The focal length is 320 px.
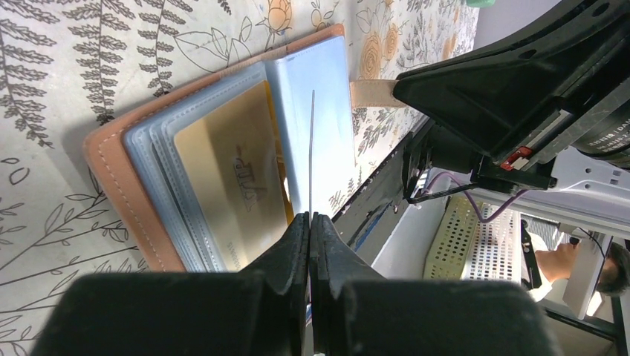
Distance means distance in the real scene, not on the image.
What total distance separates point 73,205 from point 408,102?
0.651ft

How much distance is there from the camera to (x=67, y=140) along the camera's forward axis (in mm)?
92

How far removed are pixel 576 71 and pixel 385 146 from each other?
7.04 inches

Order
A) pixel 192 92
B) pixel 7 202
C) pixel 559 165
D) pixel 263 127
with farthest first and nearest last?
pixel 559 165, pixel 263 127, pixel 192 92, pixel 7 202

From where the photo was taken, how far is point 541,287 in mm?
1324

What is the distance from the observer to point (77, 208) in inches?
3.87

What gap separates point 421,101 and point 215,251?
0.544 feet

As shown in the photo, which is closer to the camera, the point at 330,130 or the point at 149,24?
the point at 149,24

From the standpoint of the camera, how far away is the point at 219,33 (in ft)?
0.415

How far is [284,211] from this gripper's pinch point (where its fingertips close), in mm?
30

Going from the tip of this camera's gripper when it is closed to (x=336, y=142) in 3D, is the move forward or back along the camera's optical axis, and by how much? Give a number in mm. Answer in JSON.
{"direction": "forward", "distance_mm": 52}

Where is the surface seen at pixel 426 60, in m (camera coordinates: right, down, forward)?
(0.133, -0.146, 0.383)

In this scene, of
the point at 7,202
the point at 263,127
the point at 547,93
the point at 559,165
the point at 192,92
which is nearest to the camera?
the point at 7,202

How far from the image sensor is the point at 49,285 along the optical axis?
0.318 ft

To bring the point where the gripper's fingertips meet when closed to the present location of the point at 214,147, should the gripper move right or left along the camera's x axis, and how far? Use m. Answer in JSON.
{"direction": "left", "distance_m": 0.036}

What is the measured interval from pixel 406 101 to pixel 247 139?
0.135m

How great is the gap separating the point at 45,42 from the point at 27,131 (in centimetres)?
2.4

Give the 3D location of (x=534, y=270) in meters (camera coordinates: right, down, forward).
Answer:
(0.915, 0.374, 1.327)

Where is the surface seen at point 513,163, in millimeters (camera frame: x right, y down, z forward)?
(129, -12, 207)

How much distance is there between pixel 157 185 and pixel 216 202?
2.6 cm

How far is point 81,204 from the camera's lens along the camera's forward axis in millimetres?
99

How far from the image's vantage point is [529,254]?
1343 mm

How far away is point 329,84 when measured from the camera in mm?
182

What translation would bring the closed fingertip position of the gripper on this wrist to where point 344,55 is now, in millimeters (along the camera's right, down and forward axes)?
(19, -93, 39)

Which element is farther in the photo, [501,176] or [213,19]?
[501,176]

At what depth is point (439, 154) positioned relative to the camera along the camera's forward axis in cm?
43.7

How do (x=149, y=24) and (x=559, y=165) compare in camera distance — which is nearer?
(x=149, y=24)
